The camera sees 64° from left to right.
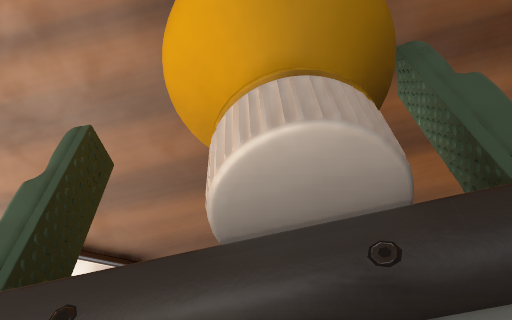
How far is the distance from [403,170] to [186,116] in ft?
0.205

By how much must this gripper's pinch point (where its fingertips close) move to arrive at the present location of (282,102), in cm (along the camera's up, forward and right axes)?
(-1.0, -8.9, 0.9)

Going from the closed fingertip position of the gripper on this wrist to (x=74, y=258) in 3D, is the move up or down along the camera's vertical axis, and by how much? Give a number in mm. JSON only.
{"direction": "down", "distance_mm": 48}

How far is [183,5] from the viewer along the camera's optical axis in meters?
0.098

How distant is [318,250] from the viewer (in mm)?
62

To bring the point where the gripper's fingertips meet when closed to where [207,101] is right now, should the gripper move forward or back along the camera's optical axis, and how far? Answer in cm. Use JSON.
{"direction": "back", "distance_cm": 6.0}

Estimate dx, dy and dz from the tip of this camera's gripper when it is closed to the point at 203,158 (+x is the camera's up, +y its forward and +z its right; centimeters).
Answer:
(-1.8, 7.9, -2.5)

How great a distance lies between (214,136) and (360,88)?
28mm

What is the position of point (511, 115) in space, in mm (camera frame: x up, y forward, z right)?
(10, 95, 59)

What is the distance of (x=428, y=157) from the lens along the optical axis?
9.34 inches

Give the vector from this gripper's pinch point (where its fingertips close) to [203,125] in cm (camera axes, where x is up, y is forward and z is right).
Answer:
(-1.0, -5.2, -0.8)

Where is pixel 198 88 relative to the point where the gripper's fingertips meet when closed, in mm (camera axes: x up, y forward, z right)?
(-2, -58, -9)

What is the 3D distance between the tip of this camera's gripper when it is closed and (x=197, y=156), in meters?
0.085

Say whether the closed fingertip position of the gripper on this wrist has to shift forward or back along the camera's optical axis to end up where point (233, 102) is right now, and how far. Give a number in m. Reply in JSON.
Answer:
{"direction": "back", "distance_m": 0.077}

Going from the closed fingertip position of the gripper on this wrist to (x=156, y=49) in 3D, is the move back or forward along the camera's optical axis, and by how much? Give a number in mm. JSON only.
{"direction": "forward", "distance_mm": 41}

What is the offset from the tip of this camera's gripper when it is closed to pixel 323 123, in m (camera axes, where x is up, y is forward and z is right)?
(-0.013, -0.094, 0.014)

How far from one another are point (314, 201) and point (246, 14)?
4.4cm

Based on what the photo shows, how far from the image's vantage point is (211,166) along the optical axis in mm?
67

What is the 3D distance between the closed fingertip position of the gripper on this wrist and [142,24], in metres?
0.072

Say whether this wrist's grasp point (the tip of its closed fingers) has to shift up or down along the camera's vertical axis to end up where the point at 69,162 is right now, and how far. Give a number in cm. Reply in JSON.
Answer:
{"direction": "down", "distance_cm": 1.9}
